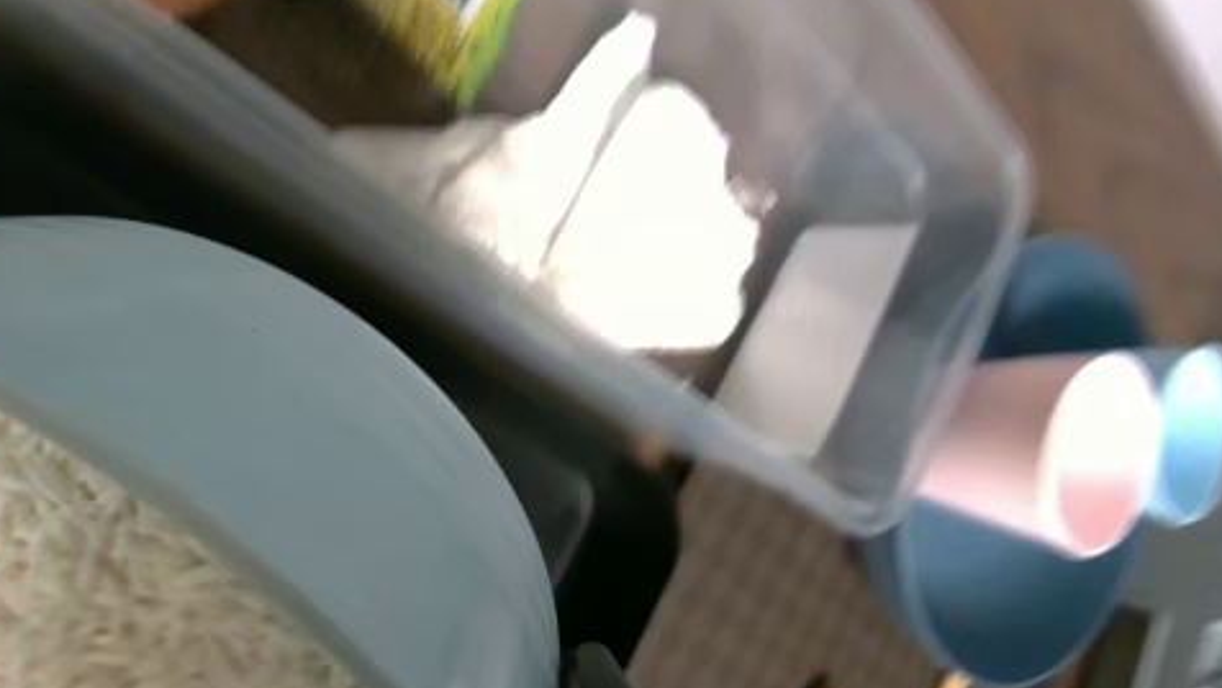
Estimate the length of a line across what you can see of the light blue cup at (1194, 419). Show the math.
Actual size ~ 7.6 cm
Endpoints: (1192, 350), (1198, 520)
Size in pixels = sqrt((1198 - 1192)**2 + (520 - 350)**2) = 170 px
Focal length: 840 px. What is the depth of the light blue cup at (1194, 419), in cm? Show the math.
Depth = focal length * actual size / size in pixels = 840 * 7.6 / 170 = 37.6 cm
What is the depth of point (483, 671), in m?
0.072
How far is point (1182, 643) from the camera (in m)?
0.460
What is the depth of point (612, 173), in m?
0.290
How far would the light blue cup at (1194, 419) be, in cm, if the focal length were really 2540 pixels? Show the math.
Depth = focal length * actual size / size in pixels = 2540 * 7.6 / 170 = 113.6 cm
